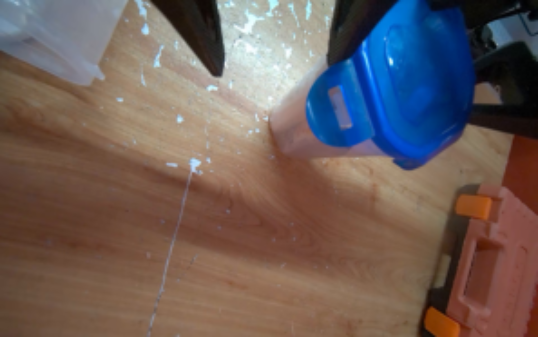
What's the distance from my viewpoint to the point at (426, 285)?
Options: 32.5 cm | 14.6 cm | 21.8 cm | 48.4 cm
32.5 cm
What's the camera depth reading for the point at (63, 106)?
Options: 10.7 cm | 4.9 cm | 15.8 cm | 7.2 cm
15.8 cm
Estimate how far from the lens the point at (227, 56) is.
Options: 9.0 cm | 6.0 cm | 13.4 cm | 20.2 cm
20.2 cm
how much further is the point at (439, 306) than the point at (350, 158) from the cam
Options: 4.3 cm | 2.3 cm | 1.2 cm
4.3 cm
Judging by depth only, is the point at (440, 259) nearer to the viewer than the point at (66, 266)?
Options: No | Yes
No
